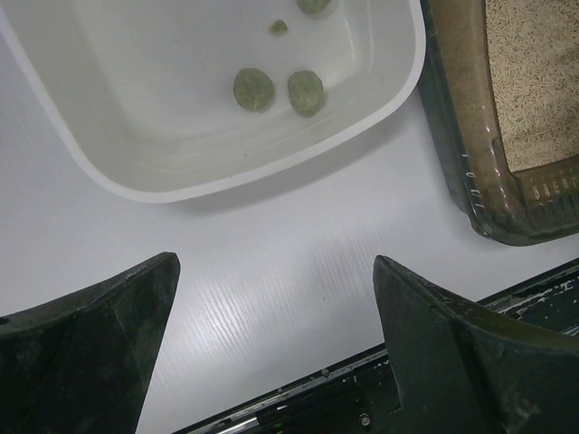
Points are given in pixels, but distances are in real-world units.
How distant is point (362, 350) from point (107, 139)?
32.7 cm.

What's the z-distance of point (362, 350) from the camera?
38.9 cm.

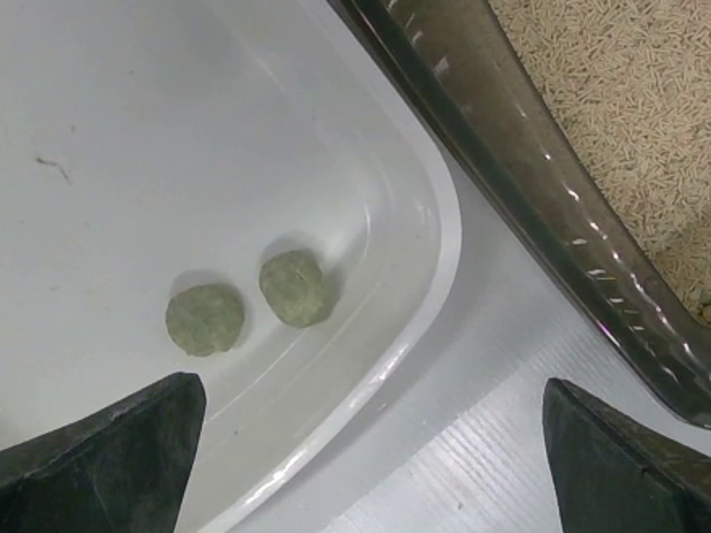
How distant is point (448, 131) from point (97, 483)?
20.1 cm.

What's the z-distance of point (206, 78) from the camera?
31.7 cm.

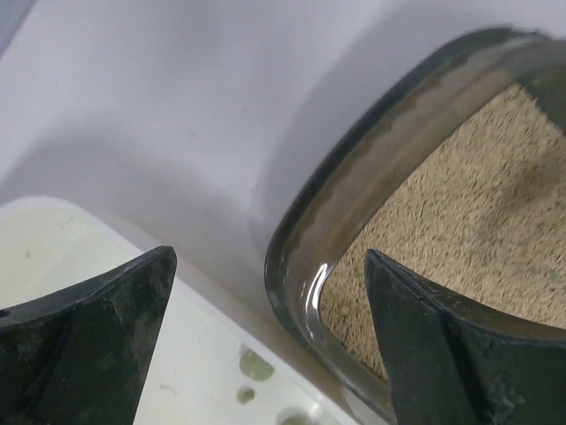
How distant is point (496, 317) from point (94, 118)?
33.3 cm.

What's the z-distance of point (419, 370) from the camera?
9.3 cm.

